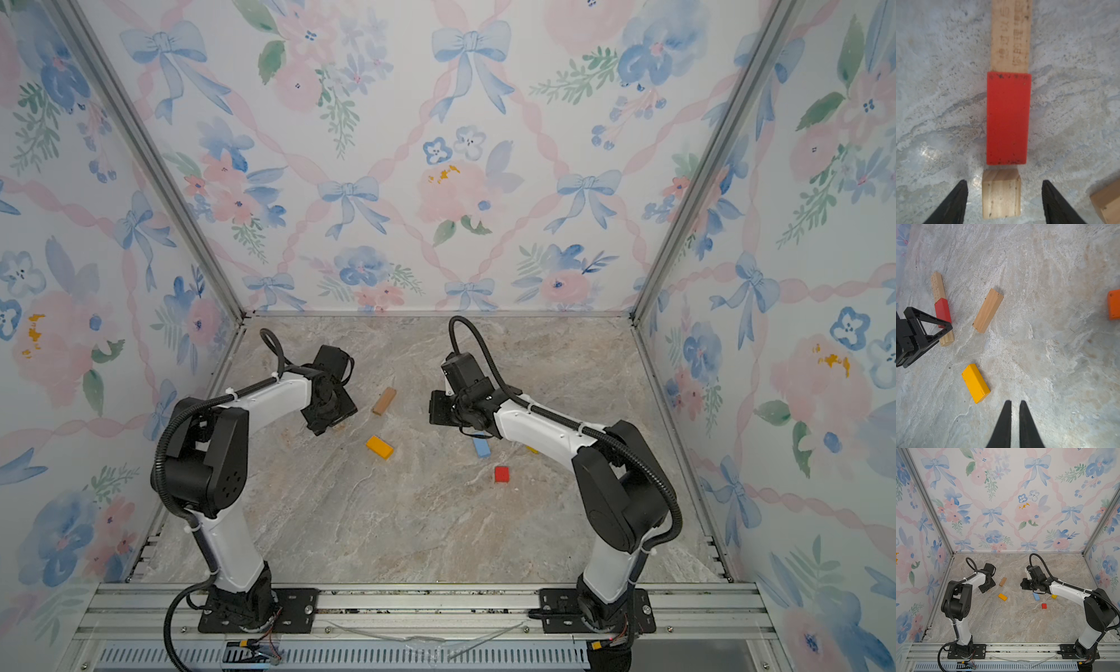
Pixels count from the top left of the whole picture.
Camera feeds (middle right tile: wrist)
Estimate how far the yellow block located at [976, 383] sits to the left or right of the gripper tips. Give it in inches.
left: 2.9 in
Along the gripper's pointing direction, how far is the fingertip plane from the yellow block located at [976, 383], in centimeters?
around 10.2 cm
